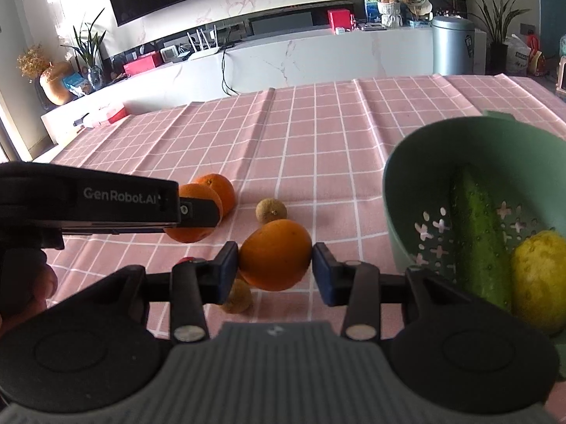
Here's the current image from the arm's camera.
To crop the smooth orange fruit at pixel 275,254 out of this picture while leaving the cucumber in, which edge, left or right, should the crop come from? left
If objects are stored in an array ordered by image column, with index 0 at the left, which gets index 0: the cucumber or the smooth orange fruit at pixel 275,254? the smooth orange fruit
